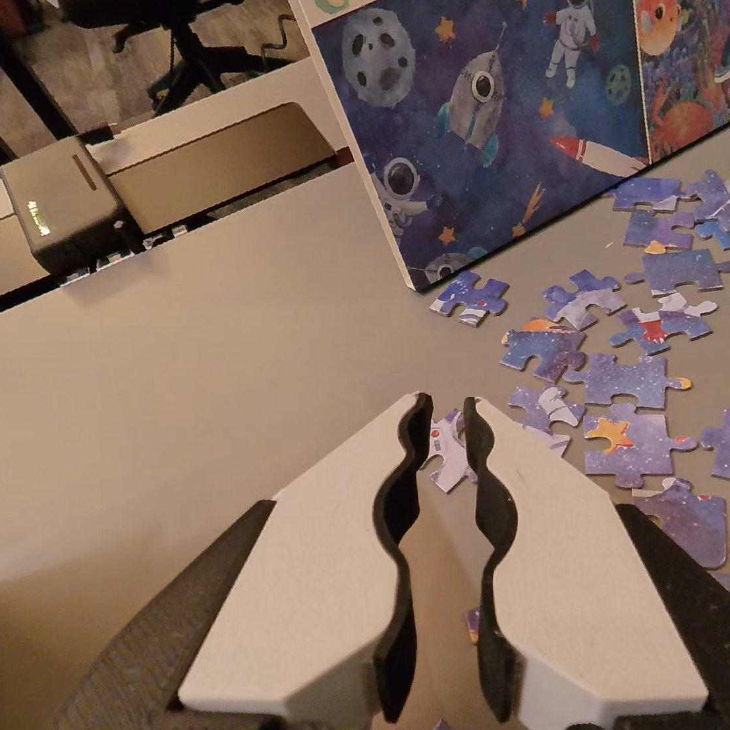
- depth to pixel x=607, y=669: 6 cm
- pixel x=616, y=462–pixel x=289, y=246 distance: 23 cm
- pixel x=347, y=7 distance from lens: 23 cm
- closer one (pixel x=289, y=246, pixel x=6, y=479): pixel x=6, y=479
